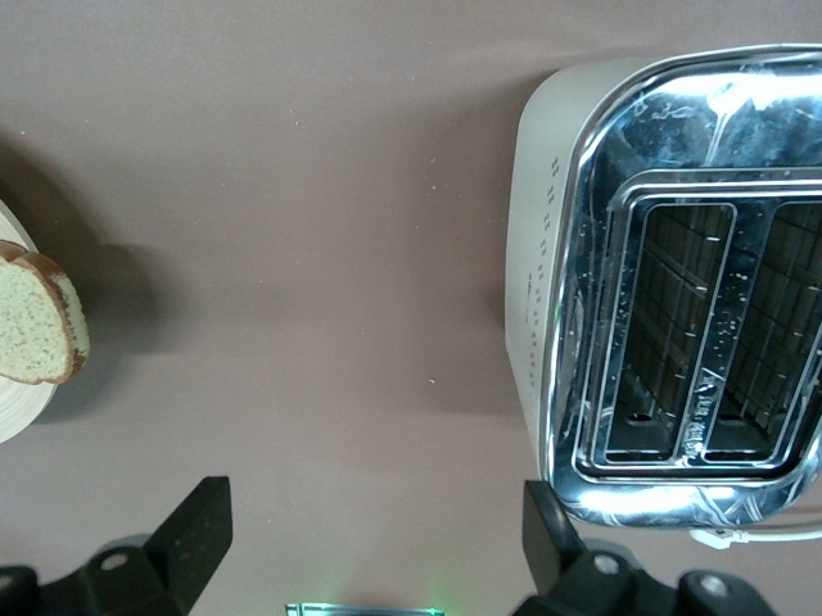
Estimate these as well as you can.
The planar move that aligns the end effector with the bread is 0.28m left and 0.02m up.
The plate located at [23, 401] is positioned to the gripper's left.
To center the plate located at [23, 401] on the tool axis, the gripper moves 0.34m left and 0.05m down.
